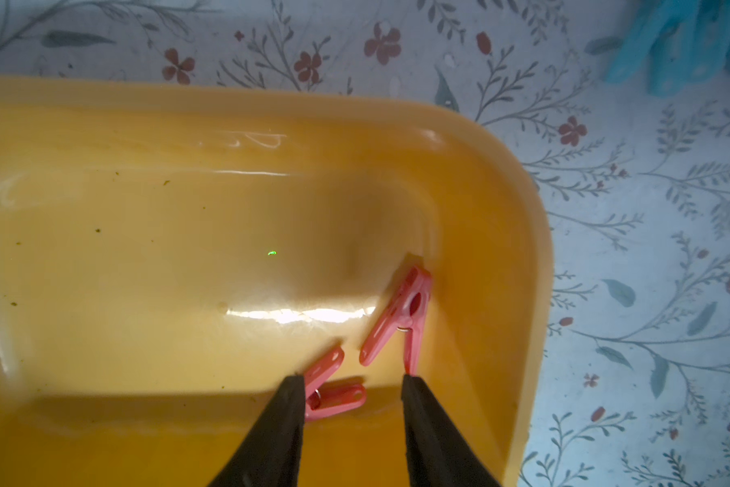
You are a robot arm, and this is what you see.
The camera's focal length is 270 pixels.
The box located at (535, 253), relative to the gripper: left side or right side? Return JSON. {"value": "right"}
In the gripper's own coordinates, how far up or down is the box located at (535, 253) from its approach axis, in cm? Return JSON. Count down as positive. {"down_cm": -4.8}
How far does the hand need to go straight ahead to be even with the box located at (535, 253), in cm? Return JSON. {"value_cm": 0.8}
